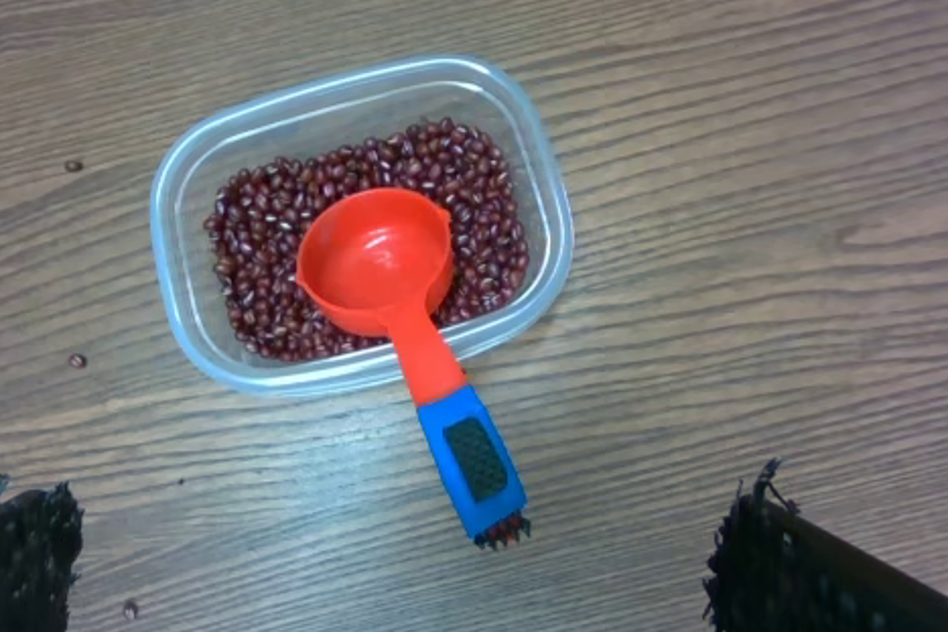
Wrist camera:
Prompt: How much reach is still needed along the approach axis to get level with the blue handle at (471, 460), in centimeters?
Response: Roughly 9.5 centimeters.

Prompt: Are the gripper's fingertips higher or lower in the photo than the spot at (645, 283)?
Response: Lower.

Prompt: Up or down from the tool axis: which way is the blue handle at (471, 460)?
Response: Down.

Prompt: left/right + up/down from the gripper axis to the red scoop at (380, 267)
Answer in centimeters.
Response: Left 1.2 centimeters; down 4.2 centimeters.

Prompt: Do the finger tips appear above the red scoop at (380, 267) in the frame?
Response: No.

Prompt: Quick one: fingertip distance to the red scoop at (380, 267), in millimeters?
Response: roughly 201 millimeters

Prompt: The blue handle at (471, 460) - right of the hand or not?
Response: Yes

